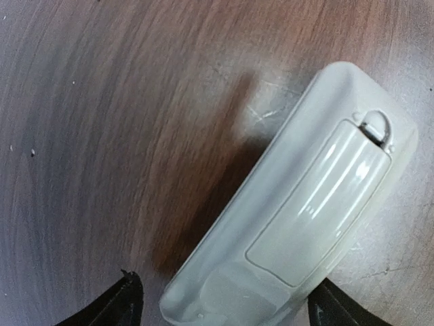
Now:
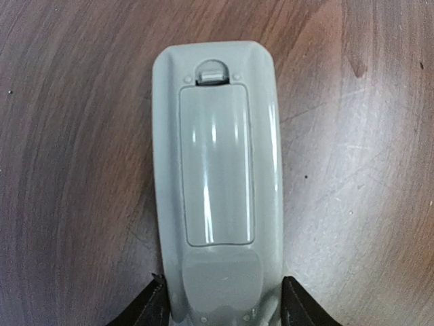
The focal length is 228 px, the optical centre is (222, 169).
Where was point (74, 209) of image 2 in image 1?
[190, 109]
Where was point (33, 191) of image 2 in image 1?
[125, 96]
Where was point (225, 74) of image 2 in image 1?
moved
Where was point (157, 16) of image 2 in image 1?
out of view
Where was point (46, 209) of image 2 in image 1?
[143, 116]
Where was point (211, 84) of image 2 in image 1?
moved
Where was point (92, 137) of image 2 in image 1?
[224, 27]
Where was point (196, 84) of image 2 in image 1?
moved
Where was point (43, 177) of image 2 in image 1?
[144, 76]
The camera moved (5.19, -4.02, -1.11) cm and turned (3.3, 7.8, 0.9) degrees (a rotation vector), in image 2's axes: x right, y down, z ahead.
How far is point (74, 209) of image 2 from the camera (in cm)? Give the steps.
Same point in image 1: (190, 109)
Lens distortion: too large to triangulate
Depth by eye ≈ 10.2 cm
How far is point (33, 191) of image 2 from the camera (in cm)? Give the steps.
Same point in image 1: (125, 96)
Lens distortion: too large to triangulate
Depth by eye ≈ 10.1 cm
